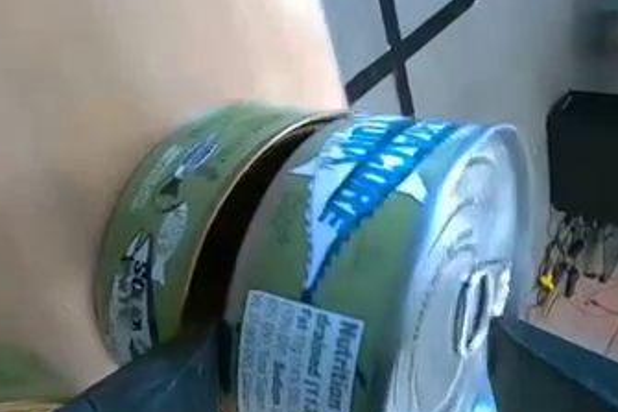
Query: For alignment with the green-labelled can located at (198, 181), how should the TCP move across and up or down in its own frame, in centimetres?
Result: left by 3.3 cm, then up by 2.4 cm
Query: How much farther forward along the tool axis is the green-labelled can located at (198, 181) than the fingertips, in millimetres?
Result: 21 mm
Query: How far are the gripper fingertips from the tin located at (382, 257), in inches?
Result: 0.8 in
